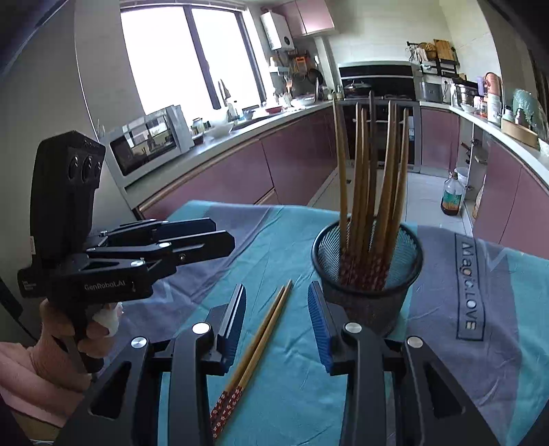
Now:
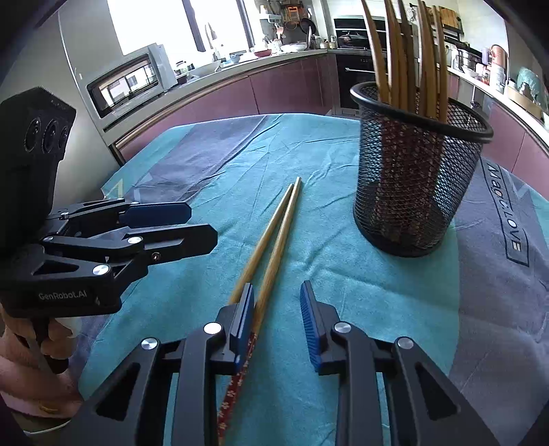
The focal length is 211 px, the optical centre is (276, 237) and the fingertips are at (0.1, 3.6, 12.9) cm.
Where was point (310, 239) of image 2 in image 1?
[291, 331]
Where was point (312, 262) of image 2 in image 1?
[290, 348]
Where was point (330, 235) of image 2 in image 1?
[305, 329]
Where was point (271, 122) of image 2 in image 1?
[273, 216]
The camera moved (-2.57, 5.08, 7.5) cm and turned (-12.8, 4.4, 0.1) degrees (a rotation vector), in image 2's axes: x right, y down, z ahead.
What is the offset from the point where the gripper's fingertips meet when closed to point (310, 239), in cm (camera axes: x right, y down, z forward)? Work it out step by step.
Match in image 1: (291, 331)
Lens distortion: too large to triangulate
Depth by eye ~ 15.1 cm
Right of the camera = (x - centre x) * depth / focal length = (310 - 276) * 15.1 / 211 = 2.4 cm
Down from the camera = (y - centre y) * depth / focal length = (239 - 237) * 15.1 / 211 = 0.1 cm
From the fingertips = (right, down, depth) - fingertips = (2.4, 0.1, 15.1) - (0.1, 3.6, 12.9) = (2.3, -3.5, 2.2) cm
Between the fingers? no
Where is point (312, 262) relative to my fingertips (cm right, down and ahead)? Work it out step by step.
Match in image 1: (290, 348)
Lens distortion: noticeable, but triangulation still works here
With the camera's turn undone = (290, 348) rotated by (12.8, -4.4, -0.1) degrees = (273, 293)
Parallax in x = 273 - 312 = -39 px
Pixels from centre = 273 - 276 = -3 px
Depth = (focal length * move right - pixels from centre * move ahead) / parallax = (211 * (-2.57) - (-3) * 7.5) / (-39) = (-542.27 - (-22.5)) / (-39) = -519.77 / (-39) = 13.3 cm
Right of the camera = (x - centre x) * depth / focal length = (312 - 276) * 13.3 / 211 = 2.3 cm
Down from the camera = (y - centre y) * depth / focal length = (262 - 237) * 13.3 / 211 = 1.6 cm
From the fingertips = (right, down, depth) - fingertips = (2.3, 1.6, 13.3) - (0.1, 3.6, 12.9) = (2.2, -2.0, 0.4) cm
Between the fingers? no
